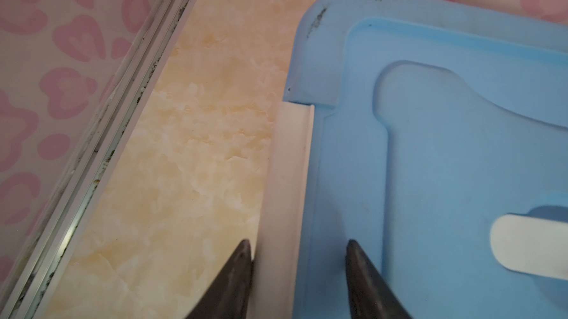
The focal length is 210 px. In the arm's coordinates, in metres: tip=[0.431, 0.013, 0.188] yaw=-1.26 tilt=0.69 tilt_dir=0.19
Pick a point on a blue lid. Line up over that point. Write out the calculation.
Blue lid: at (462, 99)
Where the gripper would land: (296, 253)
Error right in the image ≈ 0.089 m
Error up in the image ≈ 0.069 m
Image right, in the arm's axes = (cos(yaw), sin(yaw)) = (cos(-1.26), sin(-1.26)) = (0.306, -0.952)
Image up, in the arm's axes = (-sin(yaw), cos(yaw)) = (0.952, 0.306)
Move = error right × image right + error up × image up = 0.089 × (0.306, -0.952) + 0.069 × (0.952, 0.306) = (0.093, -0.064) m
New position = tip + move = (0.431, 0.013) + (0.093, -0.064) = (0.524, -0.051) m
Distance to move = √(0.093² + (-0.064)²) = 0.113 m
Lined up before the move (within 0.02 m)? 0.113 ≥ 0.02, so no
